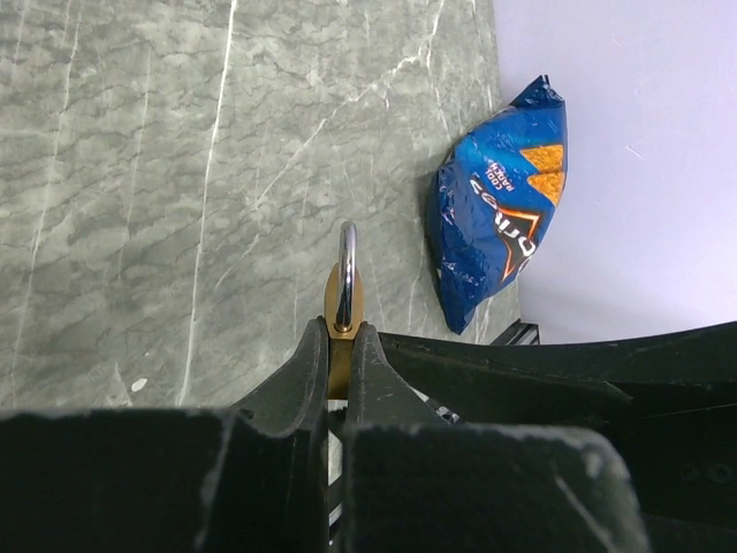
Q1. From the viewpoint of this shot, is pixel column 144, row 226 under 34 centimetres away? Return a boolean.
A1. true

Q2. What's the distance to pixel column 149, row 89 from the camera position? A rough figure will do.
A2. Approximately 23 centimetres.

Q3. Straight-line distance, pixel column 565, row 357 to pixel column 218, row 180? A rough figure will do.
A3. About 21 centimetres apart.

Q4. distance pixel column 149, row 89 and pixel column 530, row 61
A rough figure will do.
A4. Looks like 52 centimetres.

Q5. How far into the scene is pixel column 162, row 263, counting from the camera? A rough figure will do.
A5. I'd say 24 centimetres.

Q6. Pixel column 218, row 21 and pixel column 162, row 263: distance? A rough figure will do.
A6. It's about 14 centimetres.

